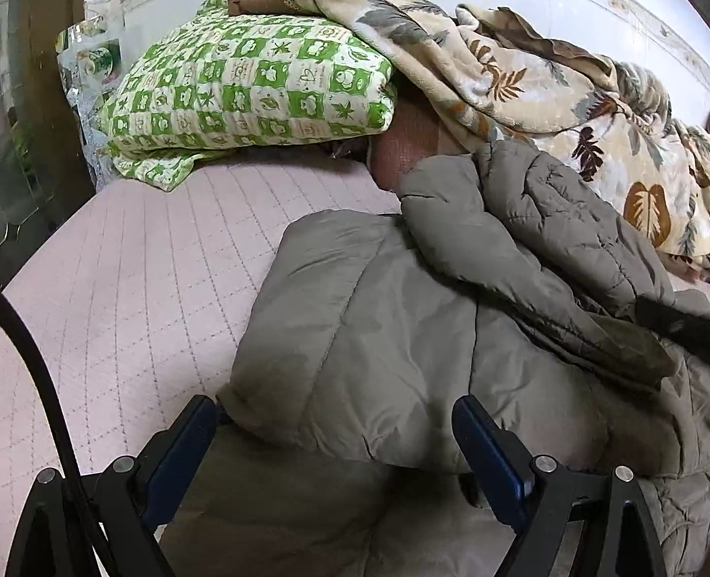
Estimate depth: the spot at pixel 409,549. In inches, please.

3.9

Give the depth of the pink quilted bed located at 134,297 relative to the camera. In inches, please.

9.7

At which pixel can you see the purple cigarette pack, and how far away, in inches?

Purple cigarette pack not visible.

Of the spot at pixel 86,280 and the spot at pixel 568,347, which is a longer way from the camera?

spot at pixel 86,280

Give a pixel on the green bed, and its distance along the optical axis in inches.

Not in view.

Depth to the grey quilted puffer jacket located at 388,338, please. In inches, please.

5.7

